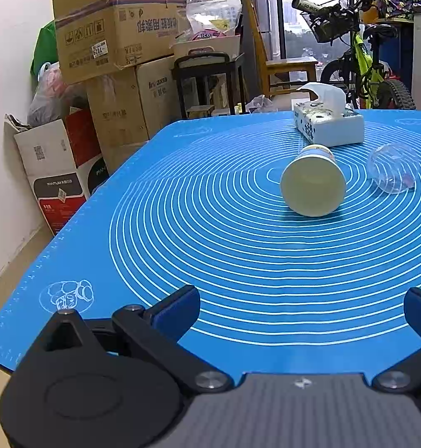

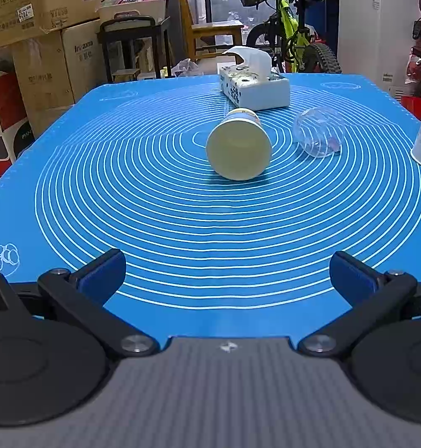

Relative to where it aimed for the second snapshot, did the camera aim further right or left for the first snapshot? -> left
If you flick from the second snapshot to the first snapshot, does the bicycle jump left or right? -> right
